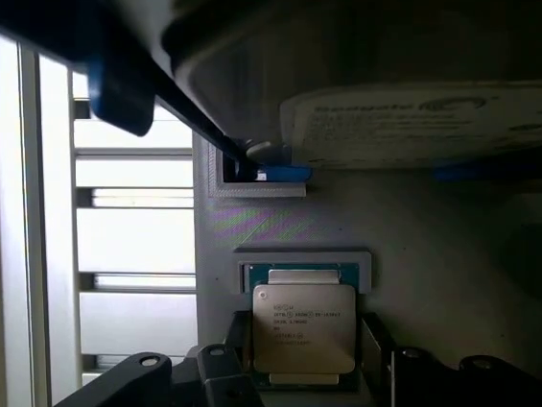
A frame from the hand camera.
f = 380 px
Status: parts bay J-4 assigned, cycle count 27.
- How big is the depth gap between the cpu at (x=304, y=323) and the spot at pixel (x=240, y=159)?
- 0.8 inches
- Depth check: is the spot at pixel (x=113, y=55) in front of the spot at pixel (x=294, y=395) from the camera's point of view?
- Yes
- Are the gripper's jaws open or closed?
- The gripper is open, with its jaws apart on either side.
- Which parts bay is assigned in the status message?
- The assigned parts bay is J-4.
- What's the distance from my viewpoint to the spot at pixel (x=26, y=191)?
- 6.7 inches
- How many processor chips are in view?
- Just one.
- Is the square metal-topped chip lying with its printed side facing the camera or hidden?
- Its printed side is facing the camera.
